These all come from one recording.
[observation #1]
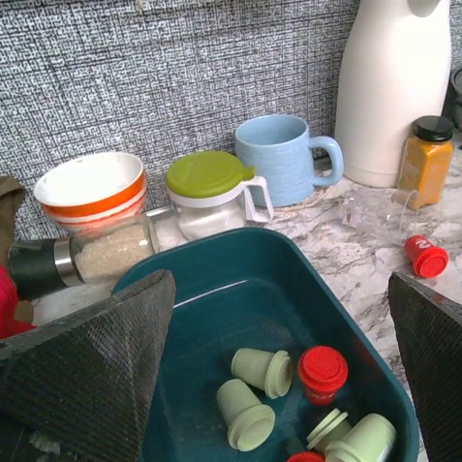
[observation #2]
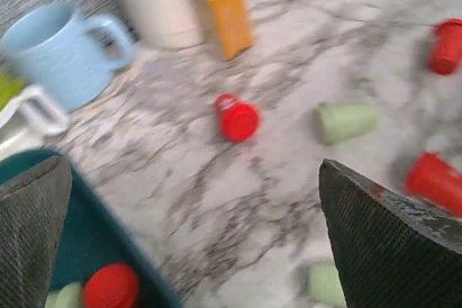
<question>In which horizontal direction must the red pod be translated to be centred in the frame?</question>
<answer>left</answer>
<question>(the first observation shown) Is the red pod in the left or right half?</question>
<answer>right</answer>
